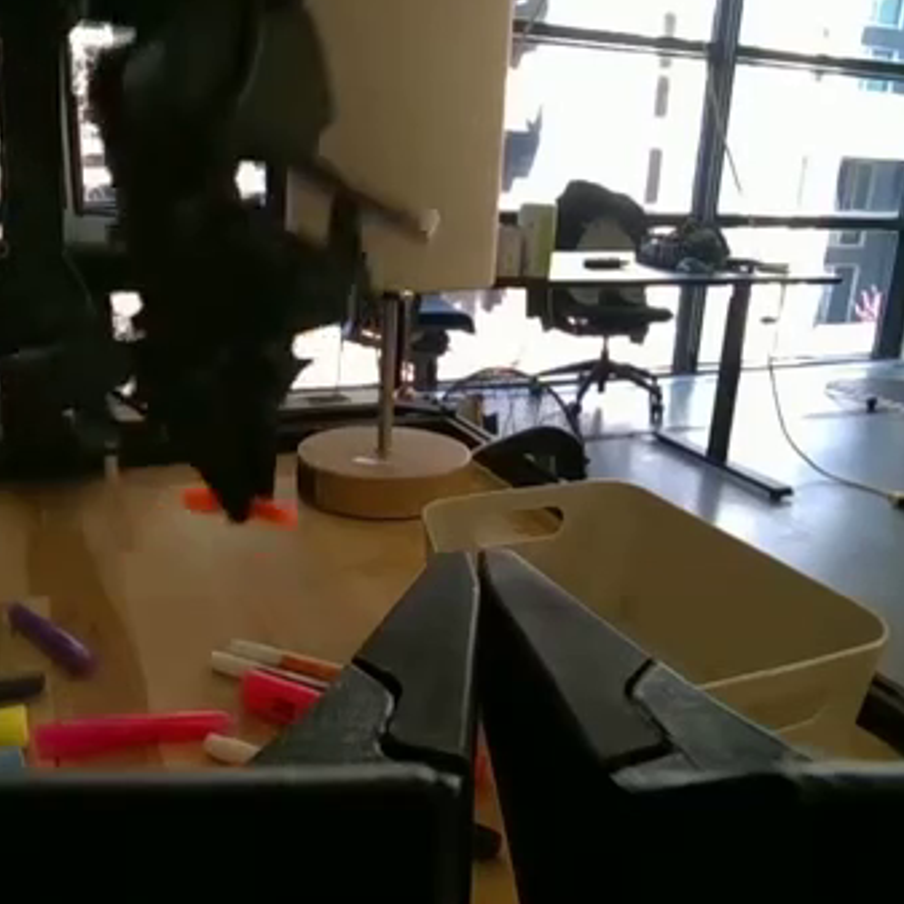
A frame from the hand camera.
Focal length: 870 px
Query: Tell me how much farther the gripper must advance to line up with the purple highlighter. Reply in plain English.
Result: Measured along the approach axis, the fingertips are short of the purple highlighter by 305 mm.
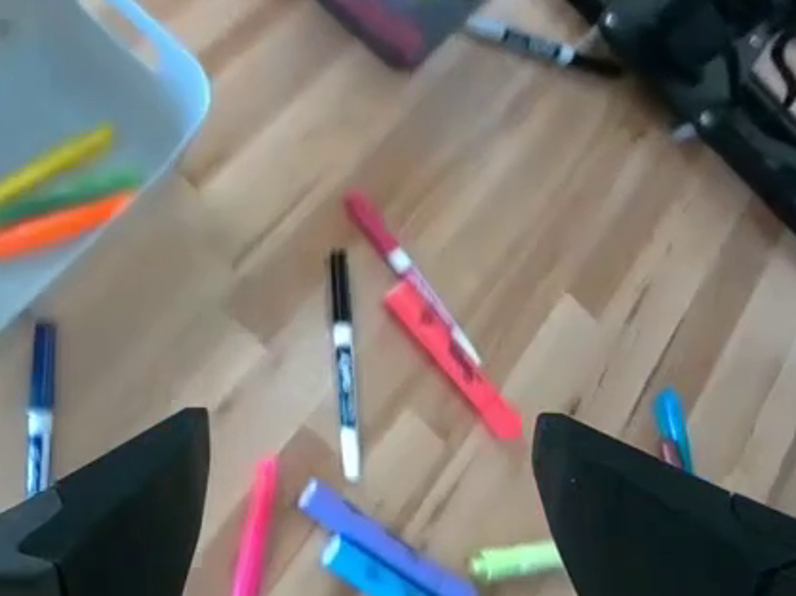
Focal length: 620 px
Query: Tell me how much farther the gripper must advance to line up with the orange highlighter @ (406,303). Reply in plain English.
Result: Measured along the approach axis, the fingertips are short of the orange highlighter @ (406,303) by 265 mm.
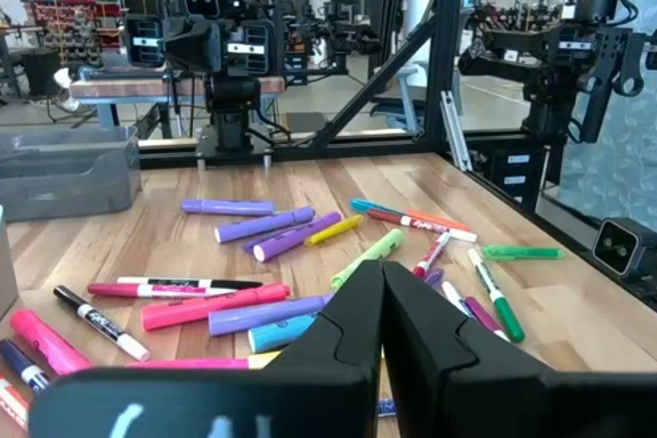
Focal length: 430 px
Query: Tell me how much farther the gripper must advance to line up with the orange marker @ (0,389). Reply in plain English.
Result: Measured along the approach axis, the fingertips are short of the orange marker @ (0,389) by 126 mm.
